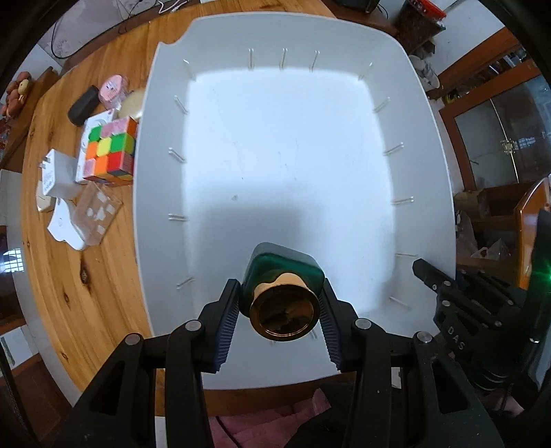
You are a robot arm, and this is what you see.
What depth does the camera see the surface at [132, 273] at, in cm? 19.2
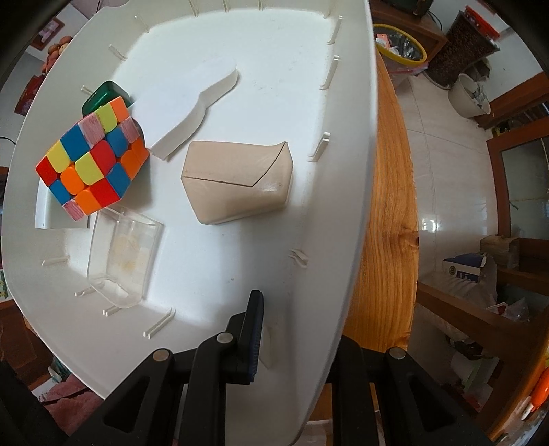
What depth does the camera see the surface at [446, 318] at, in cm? 43.5
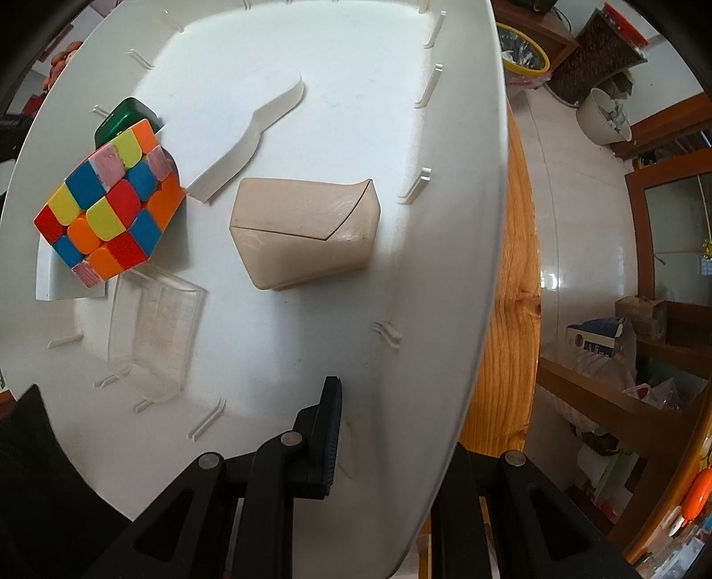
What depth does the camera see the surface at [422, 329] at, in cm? 7.8
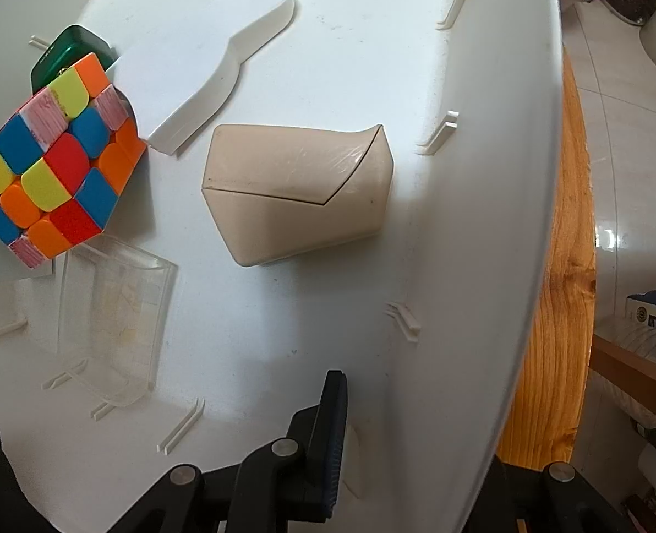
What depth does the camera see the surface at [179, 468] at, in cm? 6.8
